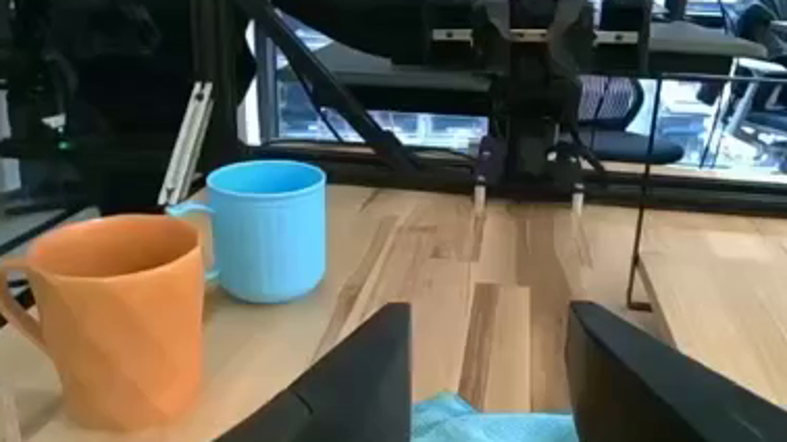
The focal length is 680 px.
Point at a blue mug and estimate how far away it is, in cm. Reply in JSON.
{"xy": [265, 205], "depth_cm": 47.0}
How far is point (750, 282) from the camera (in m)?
0.476
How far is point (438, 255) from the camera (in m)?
0.615
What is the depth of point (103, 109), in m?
0.882
